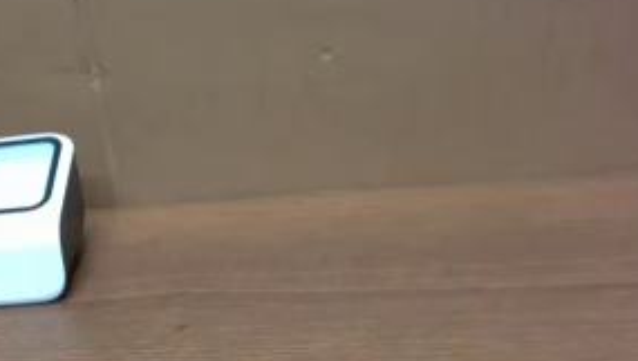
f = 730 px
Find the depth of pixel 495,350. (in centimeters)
42.9 cm.
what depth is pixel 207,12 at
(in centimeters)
58.1 cm.
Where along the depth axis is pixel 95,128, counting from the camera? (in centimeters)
61.3 cm.
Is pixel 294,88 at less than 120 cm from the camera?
Yes.
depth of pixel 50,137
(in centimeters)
54.2 cm.
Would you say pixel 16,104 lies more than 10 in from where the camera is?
Yes.
